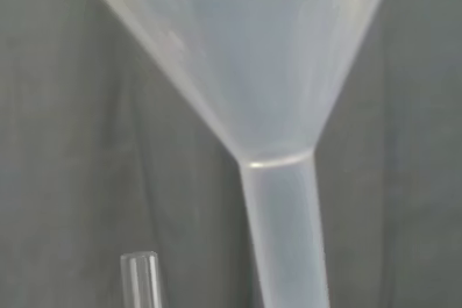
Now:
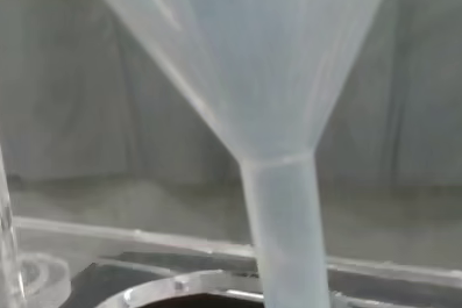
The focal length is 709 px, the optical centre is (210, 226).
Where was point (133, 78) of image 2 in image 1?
[167, 249]
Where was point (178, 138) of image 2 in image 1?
[205, 299]
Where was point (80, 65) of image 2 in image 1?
[122, 238]
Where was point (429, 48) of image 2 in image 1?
[412, 233]
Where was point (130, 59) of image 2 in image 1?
[165, 234]
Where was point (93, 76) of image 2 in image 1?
[133, 247]
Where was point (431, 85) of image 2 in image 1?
[416, 262]
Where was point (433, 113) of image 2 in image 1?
[419, 284]
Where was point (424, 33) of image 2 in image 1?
[407, 222]
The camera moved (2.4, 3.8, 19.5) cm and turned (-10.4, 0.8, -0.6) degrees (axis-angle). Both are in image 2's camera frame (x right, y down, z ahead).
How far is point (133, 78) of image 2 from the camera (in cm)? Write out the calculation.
In image 1: (167, 249)
Lens distortion: small
With the camera's turn undone = (167, 249) rotated by (10.4, -0.8, 0.6) degrees = (157, 119)
Shift in y = 119 - 78 = 41 px
Pixels from centre = 119 - 226 = -107 px
Depth = (focal length · move down - pixels from centre · move ahead) / shift = (709 · 3.8 - (-107) · 19.5) / 41 = (2694.2 - (-2086.5)) / 41 = 4780.7 / 41 = 116.6 cm
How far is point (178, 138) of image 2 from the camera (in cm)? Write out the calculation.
In image 1: (205, 299)
Lens distortion: small
With the camera's turn undone = (205, 299) rotated by (10.4, -0.8, 0.6) degrees = (195, 170)
Shift in y = 170 - 138 = 32 px
Pixels from centre = 170 - 226 = -56 px
Depth = (focal length · move down - pixels from centre · move ahead) / shift = (709 · 3.8 - (-56) · 19.5) / 32 = (2694.2 - (-1092)) / 32 = 3786.2 / 32 = 118.3 cm
